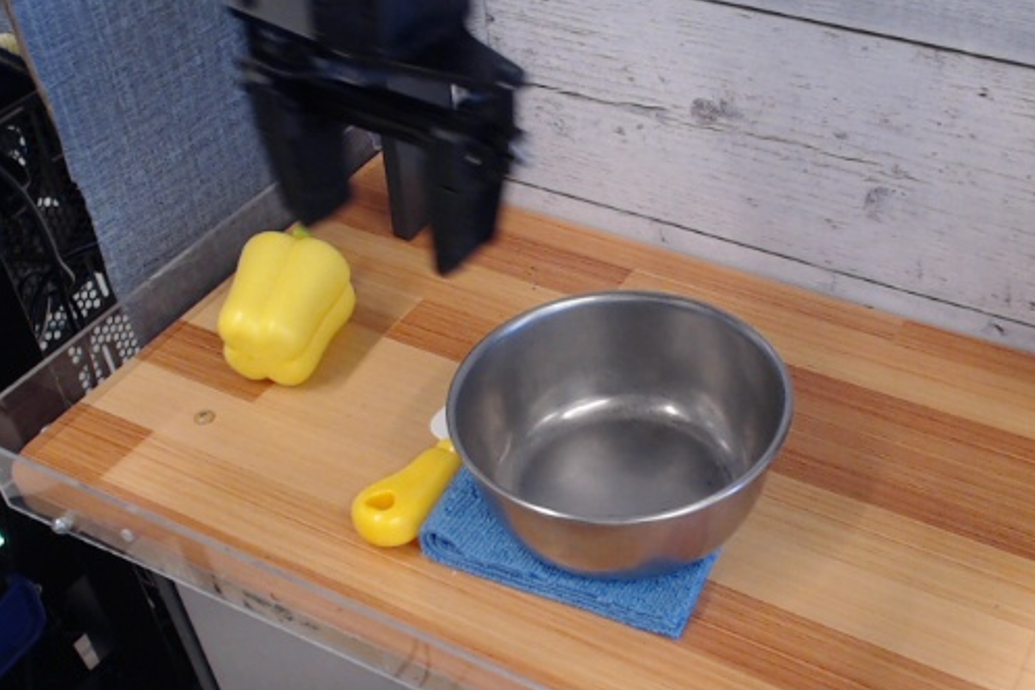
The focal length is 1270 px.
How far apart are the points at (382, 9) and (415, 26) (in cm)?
1.6
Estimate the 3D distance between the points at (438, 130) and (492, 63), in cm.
2.4
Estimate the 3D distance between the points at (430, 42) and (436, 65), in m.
0.01
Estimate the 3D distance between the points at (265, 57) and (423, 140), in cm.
6.6
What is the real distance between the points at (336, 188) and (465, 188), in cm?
7.4
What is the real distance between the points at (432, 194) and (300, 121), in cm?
5.6
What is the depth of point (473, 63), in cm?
36.2
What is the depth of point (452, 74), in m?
0.36
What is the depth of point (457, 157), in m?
0.36
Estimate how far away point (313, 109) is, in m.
0.39
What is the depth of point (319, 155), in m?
0.41
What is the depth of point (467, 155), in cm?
36.6
